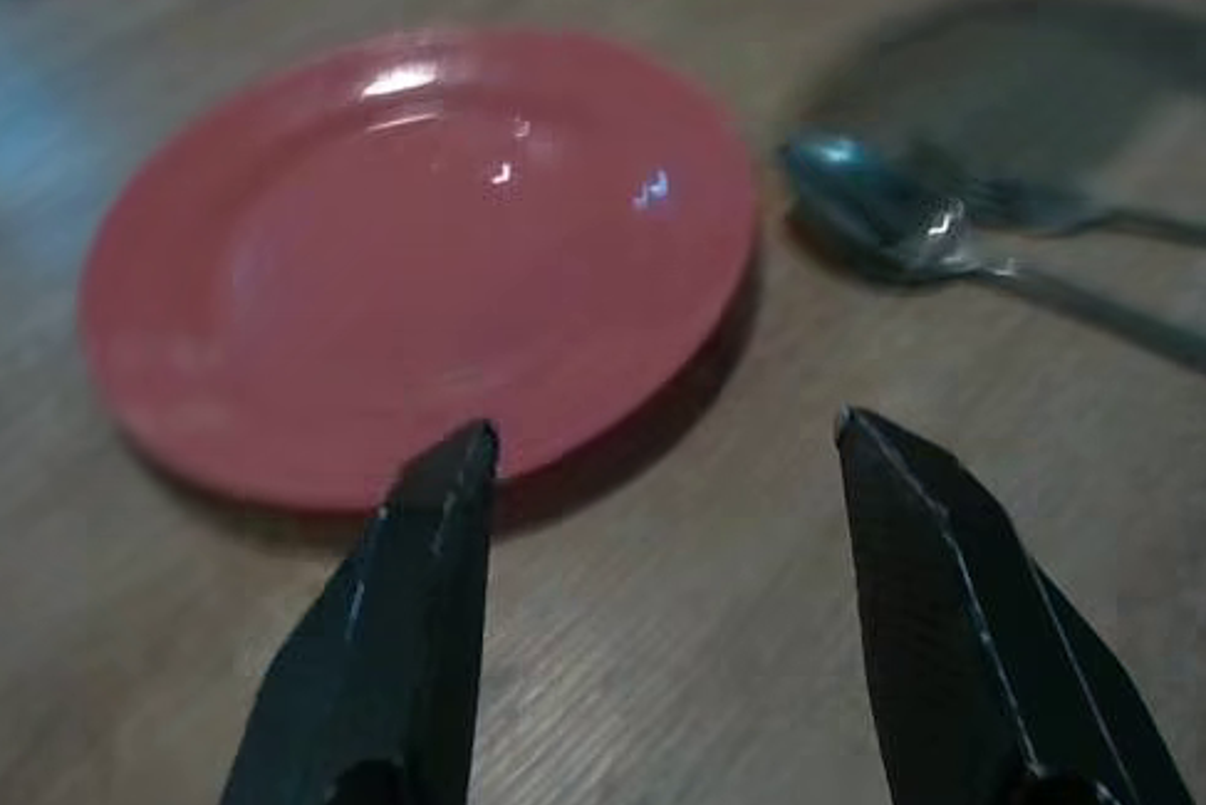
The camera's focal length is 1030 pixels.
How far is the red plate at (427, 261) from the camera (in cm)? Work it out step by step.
True span: about 20.2 cm
Opposite edges: (82, 333), (752, 194)
Apparent span = sqrt((752 - 82)^2 + (333 - 194)^2) = 684 px
Distance from the camera = focal length * true span / apparent span = 1030 * 20.2 / 684 = 30.4 cm
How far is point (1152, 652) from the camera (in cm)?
21.5
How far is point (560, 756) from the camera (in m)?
0.21
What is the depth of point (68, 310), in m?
0.33
